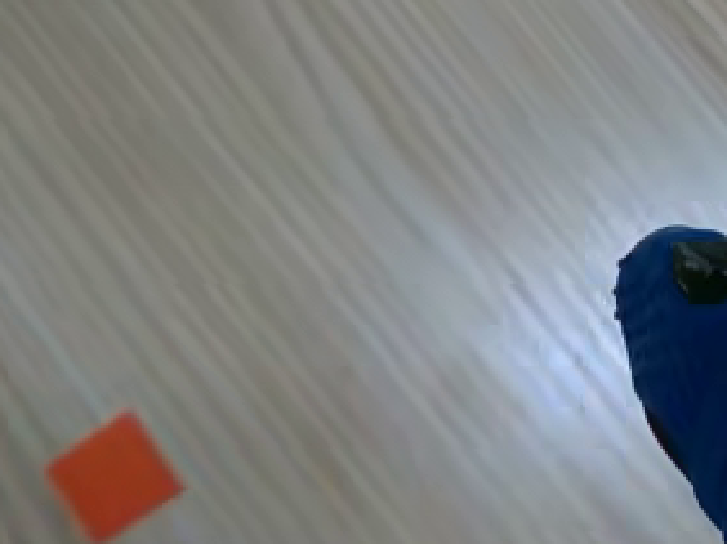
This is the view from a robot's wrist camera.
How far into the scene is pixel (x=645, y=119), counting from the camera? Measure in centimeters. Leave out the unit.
22.6
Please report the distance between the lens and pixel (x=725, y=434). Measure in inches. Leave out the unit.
3.9
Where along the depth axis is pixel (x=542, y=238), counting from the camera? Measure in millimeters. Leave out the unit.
219
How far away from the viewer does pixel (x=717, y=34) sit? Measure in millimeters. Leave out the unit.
232
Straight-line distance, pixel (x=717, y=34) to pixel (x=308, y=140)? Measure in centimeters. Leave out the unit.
9.9
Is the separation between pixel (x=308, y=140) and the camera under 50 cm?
yes
